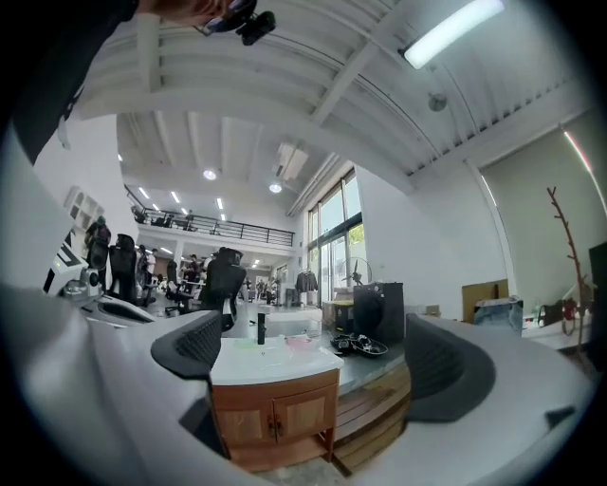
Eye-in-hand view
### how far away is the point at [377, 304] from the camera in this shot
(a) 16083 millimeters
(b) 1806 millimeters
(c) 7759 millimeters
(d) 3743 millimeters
b

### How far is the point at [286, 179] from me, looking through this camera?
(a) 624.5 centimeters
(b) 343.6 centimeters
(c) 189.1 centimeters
a

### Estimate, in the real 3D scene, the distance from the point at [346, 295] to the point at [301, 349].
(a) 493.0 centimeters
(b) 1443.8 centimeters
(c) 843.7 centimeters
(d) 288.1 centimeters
d

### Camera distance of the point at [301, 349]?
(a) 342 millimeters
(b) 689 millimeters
b

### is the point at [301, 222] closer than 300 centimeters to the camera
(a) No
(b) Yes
a

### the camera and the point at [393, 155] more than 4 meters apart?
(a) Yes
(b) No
b

